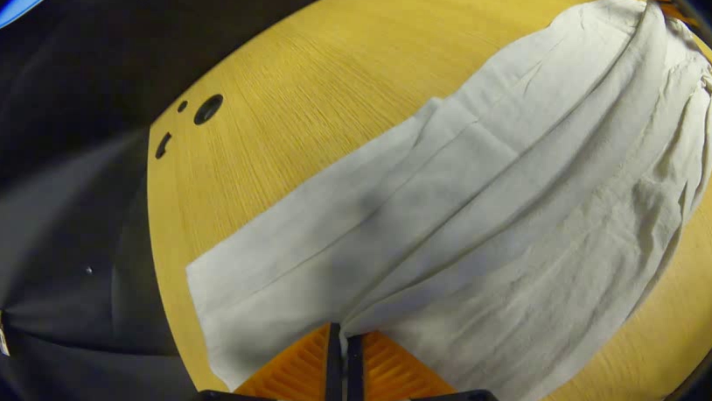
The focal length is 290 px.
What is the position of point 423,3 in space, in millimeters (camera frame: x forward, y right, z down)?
(298, 101, -321)

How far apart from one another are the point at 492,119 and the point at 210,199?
26.9cm

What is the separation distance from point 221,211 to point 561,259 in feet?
0.906

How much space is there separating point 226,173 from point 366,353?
23.9cm

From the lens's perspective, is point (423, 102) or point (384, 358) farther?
point (423, 102)

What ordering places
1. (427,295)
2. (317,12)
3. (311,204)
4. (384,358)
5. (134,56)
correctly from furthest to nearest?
(317,12) → (134,56) → (311,204) → (427,295) → (384,358)

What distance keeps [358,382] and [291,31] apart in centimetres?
50.9

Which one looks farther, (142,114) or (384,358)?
(142,114)

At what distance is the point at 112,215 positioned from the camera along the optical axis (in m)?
0.392

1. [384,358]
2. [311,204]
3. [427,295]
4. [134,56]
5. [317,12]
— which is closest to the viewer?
[384,358]

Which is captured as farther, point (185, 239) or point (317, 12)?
point (317, 12)

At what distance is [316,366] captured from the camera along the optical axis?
9.6 centimetres

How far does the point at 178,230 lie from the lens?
0.260 metres

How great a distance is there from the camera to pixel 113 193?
0.389 m

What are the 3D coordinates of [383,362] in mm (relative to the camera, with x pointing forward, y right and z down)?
(100, 12, 77)

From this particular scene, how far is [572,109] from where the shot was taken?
15.6 centimetres

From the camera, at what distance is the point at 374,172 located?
19.2 centimetres

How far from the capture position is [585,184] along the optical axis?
137 mm

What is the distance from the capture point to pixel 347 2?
372mm

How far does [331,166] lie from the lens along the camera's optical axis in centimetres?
20.8

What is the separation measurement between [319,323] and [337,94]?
23.1 centimetres

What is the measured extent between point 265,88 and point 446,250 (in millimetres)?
304

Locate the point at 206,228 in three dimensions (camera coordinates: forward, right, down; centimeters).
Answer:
(24.3, -14.4, 3.1)
